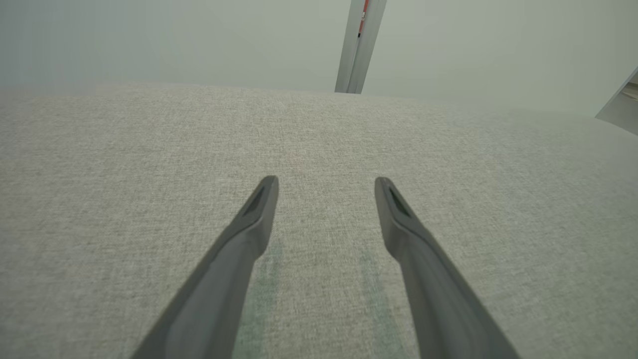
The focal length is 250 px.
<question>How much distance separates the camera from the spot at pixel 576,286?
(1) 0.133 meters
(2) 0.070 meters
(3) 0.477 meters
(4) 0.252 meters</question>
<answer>(1)</answer>
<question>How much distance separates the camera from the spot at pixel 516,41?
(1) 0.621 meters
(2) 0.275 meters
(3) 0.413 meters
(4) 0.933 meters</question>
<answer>(1)</answer>
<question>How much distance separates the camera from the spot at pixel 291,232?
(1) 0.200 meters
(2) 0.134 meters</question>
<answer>(2)</answer>
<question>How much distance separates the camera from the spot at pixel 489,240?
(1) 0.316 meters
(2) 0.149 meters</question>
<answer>(2)</answer>
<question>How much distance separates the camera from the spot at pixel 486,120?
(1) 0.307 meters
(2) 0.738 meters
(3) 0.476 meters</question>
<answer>(1)</answer>
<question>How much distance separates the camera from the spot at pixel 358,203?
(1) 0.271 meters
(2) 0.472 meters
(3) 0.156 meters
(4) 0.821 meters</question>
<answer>(3)</answer>
